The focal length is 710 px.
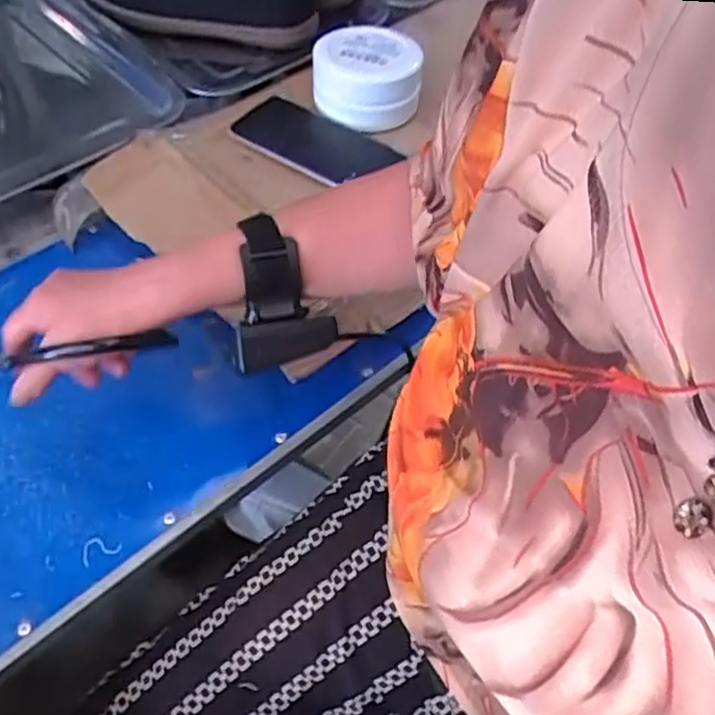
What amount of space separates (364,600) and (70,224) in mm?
418

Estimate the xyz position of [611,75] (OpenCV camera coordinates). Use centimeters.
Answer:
(8.2, -9.1, 23.1)

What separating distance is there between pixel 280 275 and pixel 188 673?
27.4cm

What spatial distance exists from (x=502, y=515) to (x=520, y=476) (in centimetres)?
1.7

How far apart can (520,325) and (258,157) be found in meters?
0.467

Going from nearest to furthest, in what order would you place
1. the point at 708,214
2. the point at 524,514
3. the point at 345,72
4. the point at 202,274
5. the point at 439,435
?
the point at 708,214
the point at 524,514
the point at 439,435
the point at 202,274
the point at 345,72

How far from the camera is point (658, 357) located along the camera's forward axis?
22.8 centimetres

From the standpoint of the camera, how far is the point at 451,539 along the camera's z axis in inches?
11.33

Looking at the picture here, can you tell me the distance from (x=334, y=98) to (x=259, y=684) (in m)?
0.498

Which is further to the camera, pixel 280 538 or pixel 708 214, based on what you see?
pixel 280 538

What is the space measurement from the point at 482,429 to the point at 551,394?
3.1 centimetres

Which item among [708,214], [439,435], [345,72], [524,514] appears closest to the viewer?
[708,214]

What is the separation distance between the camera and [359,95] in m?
0.657

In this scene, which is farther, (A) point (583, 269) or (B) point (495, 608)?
(B) point (495, 608)

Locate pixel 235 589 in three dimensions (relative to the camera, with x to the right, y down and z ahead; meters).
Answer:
(-0.086, 0.163, 0.502)

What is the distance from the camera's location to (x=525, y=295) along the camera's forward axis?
0.839ft

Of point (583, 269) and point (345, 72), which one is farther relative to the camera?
point (345, 72)

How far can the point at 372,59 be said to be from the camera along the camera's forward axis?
659 mm

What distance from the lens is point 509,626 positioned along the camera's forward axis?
27.4 cm

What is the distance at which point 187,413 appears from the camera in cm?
59.7

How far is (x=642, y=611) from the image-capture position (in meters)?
0.239

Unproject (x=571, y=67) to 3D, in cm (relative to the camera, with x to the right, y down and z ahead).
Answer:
(7.3, -10.0, 24.5)

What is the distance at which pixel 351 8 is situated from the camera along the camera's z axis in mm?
800
